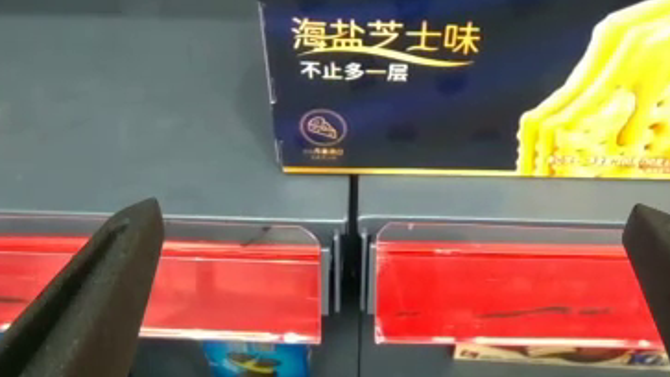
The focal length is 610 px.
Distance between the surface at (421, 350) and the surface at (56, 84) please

About 43.8 centimetres.

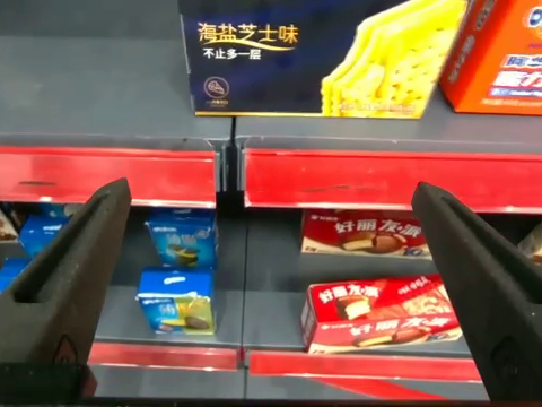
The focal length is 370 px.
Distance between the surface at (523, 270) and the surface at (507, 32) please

About 19.4 centimetres.

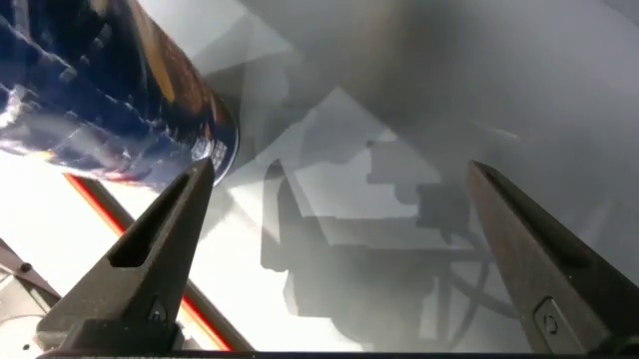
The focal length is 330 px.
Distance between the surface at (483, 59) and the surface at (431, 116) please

About 5.0 centimetres.

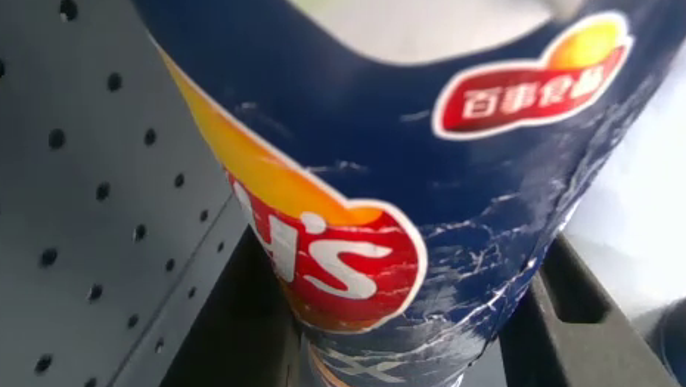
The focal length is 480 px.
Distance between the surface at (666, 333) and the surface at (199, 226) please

About 21.2 centimetres.

